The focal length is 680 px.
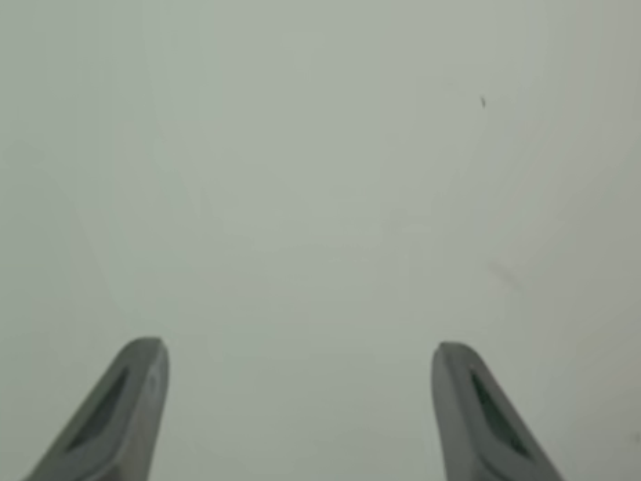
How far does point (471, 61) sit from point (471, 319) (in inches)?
9.25

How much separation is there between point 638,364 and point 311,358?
31.8 cm

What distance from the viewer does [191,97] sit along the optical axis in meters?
0.64

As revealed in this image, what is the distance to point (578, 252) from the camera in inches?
24.58

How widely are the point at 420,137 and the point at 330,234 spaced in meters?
0.12

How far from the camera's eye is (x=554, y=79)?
59.5 cm

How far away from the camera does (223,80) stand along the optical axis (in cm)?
62.8

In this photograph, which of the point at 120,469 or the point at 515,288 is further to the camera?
the point at 515,288

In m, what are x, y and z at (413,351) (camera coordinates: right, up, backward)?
(0.092, -0.110, -0.664)

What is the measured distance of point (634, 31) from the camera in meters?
0.58

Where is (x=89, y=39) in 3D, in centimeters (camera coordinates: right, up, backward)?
(-21.1, 18.1, -63.3)

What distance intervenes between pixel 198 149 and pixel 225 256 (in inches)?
4.09

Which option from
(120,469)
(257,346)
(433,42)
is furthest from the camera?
(257,346)

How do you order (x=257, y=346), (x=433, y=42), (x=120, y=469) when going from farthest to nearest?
(x=257, y=346)
(x=433, y=42)
(x=120, y=469)

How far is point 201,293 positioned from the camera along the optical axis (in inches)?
26.64

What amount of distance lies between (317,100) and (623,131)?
26.7 centimetres

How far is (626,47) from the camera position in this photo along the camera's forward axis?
583mm

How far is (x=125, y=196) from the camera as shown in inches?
26.08

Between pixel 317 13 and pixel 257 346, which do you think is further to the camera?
pixel 257 346

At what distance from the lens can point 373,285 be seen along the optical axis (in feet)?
2.15

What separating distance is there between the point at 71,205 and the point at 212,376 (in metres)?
0.22

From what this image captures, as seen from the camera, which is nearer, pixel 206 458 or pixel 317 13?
pixel 317 13

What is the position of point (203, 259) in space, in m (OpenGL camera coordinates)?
(-0.116, -0.019, -0.668)
